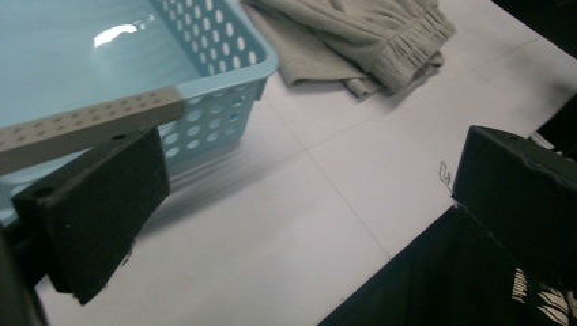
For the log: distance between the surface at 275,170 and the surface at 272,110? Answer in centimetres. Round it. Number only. 6
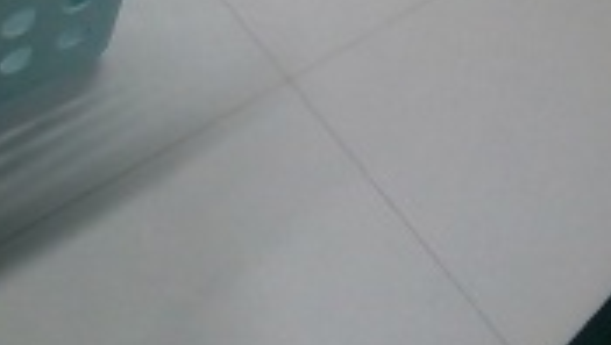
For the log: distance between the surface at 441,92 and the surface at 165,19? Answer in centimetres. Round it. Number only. 9
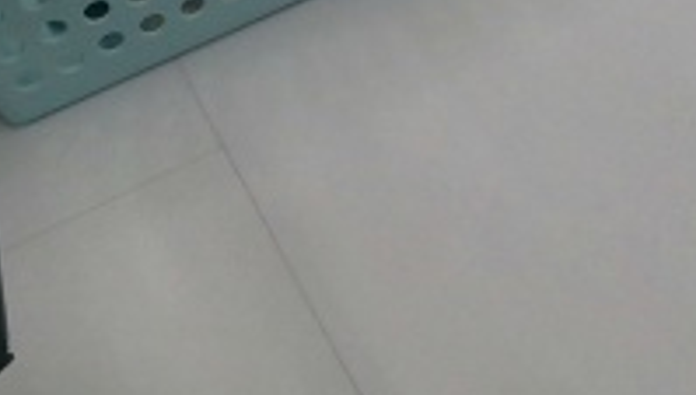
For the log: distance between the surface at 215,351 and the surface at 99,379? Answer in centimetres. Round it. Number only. 3
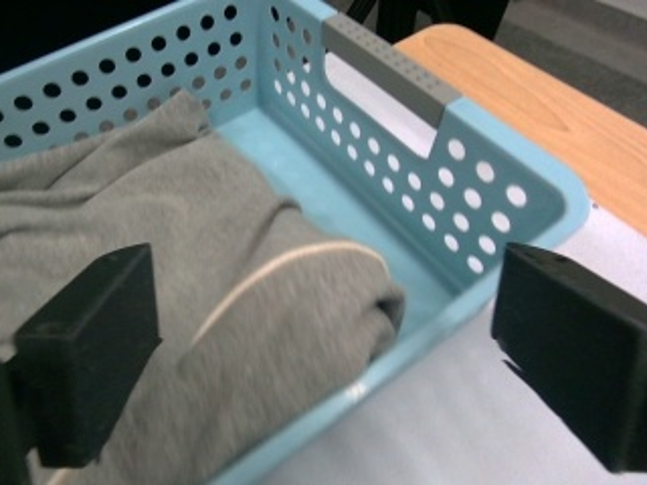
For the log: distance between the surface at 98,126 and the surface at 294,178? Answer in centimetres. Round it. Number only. 11
